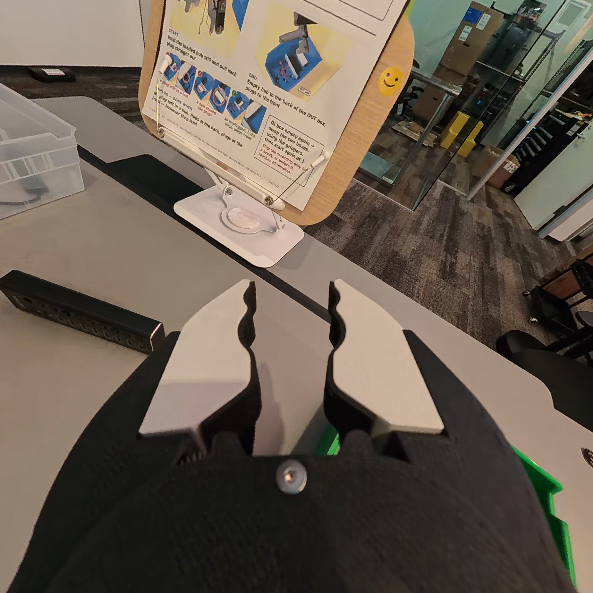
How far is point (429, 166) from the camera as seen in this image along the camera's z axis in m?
3.66

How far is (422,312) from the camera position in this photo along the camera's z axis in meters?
0.52

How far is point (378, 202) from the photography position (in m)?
2.45

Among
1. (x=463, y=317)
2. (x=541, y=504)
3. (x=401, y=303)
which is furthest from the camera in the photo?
(x=463, y=317)

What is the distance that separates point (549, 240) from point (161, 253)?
4.33 m

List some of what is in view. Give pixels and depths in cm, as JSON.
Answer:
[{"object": "grey table", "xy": [87, 241], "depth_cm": 38.5}]

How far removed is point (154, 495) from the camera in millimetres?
48

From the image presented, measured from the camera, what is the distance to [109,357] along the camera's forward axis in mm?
299

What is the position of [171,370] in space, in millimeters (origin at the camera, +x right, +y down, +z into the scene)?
(-38, 22, 78)

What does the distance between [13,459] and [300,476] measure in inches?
12.74

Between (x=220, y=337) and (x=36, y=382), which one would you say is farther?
(x=36, y=382)

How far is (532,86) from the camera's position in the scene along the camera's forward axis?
4110 mm

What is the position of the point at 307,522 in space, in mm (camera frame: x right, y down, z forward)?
(2, 39, 44)

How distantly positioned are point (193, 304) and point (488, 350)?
54.5cm

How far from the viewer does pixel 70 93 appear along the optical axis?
2.05 m

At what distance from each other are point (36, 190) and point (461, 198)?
3913 mm

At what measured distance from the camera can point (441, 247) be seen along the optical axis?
2.26 meters

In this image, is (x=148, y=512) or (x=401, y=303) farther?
(x=401, y=303)
